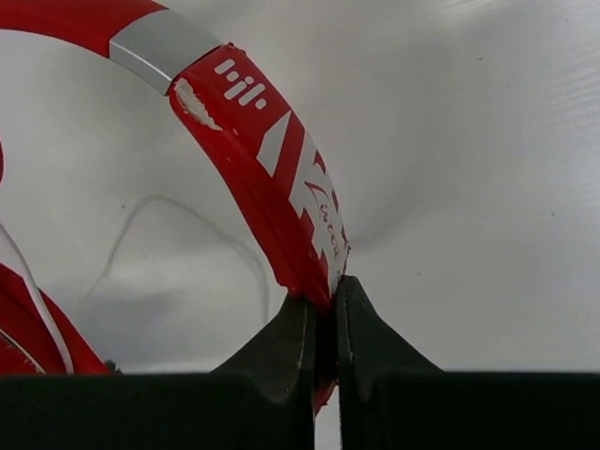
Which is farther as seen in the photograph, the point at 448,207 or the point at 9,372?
the point at 448,207

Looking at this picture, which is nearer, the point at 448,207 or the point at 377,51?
the point at 377,51

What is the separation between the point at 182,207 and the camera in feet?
1.193

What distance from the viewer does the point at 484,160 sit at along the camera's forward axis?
260 millimetres

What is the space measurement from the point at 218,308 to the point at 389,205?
17.7 centimetres

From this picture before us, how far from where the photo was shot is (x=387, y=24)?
0.248 meters

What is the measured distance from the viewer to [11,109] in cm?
38.2

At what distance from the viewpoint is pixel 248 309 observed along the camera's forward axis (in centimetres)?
38.7

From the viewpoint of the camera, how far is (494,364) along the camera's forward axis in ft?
1.054

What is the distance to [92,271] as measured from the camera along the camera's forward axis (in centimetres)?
44.0

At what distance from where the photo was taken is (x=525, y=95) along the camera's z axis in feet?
0.778

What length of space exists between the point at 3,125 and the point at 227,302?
0.735ft

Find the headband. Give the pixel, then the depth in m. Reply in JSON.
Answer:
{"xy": [256, 145], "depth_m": 0.100}

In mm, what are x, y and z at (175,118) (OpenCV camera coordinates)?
(-83, -71, 328)

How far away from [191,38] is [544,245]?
0.240 metres

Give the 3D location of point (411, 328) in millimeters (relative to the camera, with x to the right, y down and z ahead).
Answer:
(77, 71, 334)

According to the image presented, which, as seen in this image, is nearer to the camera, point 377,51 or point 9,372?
point 9,372

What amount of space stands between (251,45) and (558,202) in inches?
7.66
